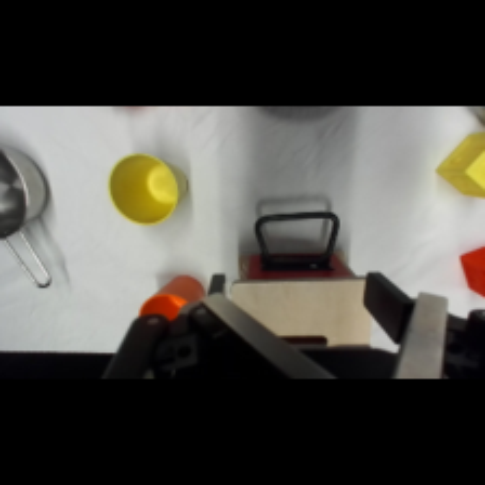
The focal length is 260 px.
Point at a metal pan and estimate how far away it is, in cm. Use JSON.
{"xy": [31, 191], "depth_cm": 34.4}
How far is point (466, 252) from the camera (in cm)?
37.9
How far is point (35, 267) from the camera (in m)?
0.420
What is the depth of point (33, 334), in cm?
46.1
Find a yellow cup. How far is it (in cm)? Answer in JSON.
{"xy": [146, 189], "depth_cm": 36.8}
